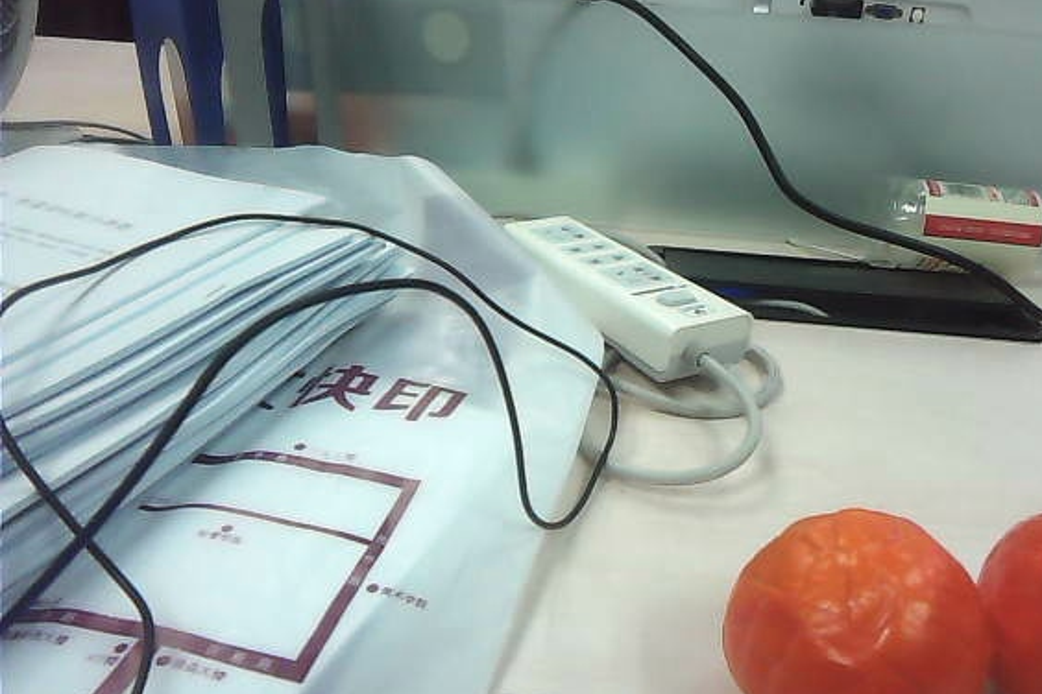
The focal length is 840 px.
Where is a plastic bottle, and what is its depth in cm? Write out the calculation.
Position in the image: (1020, 233)
Endpoints: (1018, 275), (1027, 190)
Apparent span = √((1027 - 1018)² + (275 - 190)²) = 85 px
Physical span ≈ 5.9 cm
Distance from the camera = focal length × physical span / apparent span = 840 × 5.9 / 85 = 58.3 cm
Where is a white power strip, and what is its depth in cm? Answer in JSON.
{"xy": [651, 312], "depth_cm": 44.3}
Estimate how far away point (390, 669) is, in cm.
26.8
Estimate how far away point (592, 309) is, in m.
0.47
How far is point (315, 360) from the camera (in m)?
0.39
